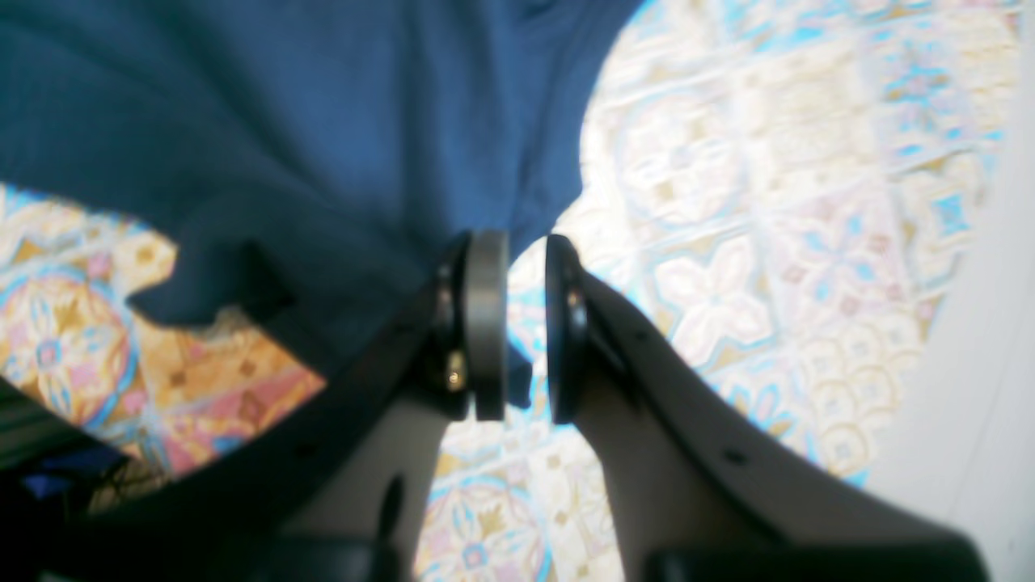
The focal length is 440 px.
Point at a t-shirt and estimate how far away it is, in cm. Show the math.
Pixel: (318, 132)
Edges: (23, 187), (580, 187)
Span in pixels = 580 - 23 = 557 px
Real span ≈ 29.0 cm
Distance = focal length × real span / span in pixels = 440 × 29.0 / 557 = 22.9 cm
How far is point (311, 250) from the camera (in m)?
0.22
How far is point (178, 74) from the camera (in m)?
0.23
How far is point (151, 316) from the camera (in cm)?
22.6
